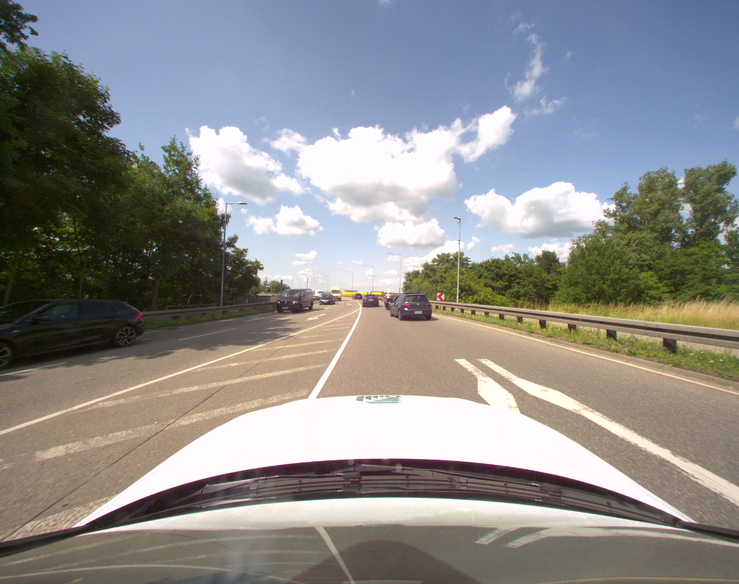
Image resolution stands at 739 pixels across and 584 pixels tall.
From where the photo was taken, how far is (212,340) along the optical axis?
30.6ft

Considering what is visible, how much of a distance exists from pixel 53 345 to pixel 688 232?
6787 centimetres

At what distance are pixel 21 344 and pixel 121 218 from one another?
699 centimetres

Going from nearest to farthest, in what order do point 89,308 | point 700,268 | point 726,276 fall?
point 89,308, point 726,276, point 700,268

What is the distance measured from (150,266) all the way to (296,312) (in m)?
10.7

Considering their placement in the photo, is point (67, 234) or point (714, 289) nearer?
point (67, 234)

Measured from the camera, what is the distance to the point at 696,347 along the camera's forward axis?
632cm

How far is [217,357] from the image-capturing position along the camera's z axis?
681cm

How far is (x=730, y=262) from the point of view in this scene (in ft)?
102

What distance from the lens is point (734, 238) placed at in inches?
1221

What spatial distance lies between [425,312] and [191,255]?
2130 centimetres

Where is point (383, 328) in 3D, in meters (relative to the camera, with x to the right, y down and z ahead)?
(0.37, 1.58, 11.65)

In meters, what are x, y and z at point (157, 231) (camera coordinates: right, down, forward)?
(-12.45, -3.32, 15.84)

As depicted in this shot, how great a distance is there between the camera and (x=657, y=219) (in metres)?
44.4

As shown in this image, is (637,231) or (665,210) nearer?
(665,210)

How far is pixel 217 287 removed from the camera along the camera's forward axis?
2687 centimetres

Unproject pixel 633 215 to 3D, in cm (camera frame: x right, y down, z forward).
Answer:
(4869, -1396, 5207)

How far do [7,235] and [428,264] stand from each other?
44261 millimetres

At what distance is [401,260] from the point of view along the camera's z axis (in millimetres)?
50597

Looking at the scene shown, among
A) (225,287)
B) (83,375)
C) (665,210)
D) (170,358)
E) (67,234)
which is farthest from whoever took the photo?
(665,210)

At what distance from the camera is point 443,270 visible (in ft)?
149

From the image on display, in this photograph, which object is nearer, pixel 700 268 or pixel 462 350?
pixel 462 350

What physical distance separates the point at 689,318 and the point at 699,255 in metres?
34.8
